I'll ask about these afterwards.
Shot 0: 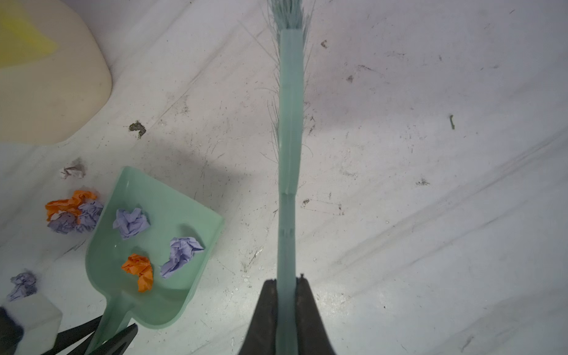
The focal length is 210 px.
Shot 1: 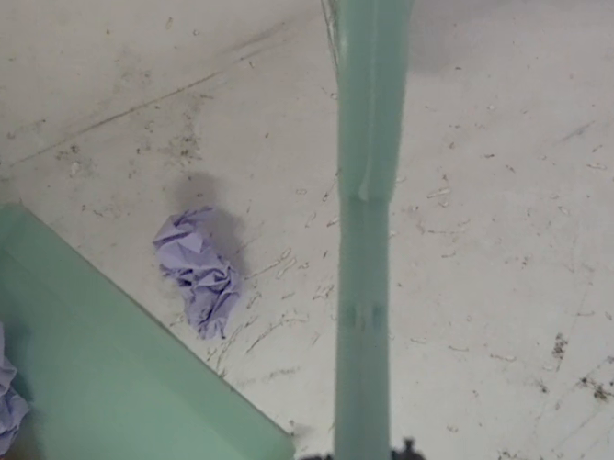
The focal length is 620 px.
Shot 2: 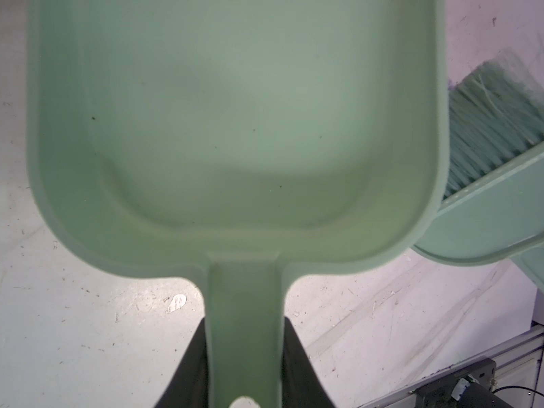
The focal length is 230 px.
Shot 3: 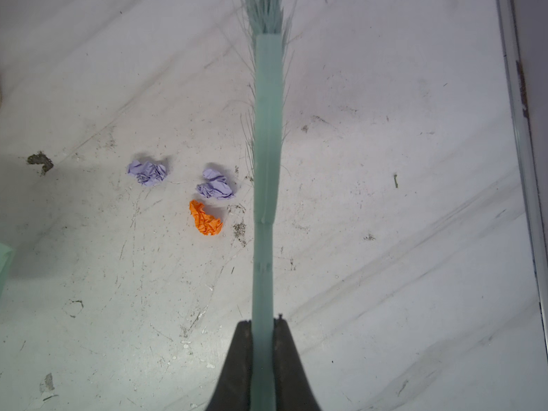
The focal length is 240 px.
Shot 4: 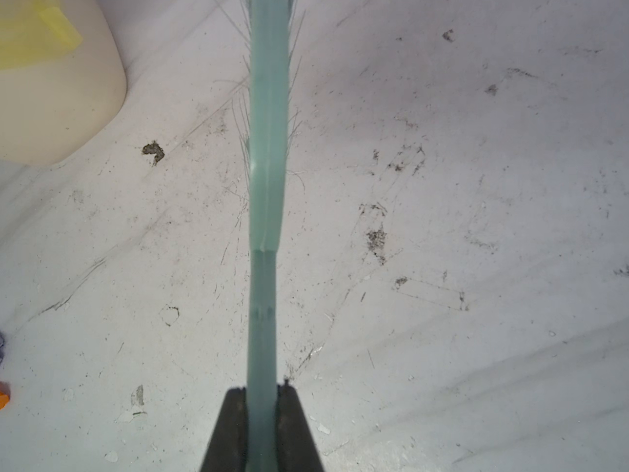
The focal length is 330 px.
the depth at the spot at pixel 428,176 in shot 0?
24.0 cm.
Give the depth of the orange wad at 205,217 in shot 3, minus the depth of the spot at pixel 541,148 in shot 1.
4.7 cm.
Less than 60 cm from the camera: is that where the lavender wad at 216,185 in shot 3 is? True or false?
True.
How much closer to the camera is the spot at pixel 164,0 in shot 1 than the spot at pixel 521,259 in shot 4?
3.6 cm.
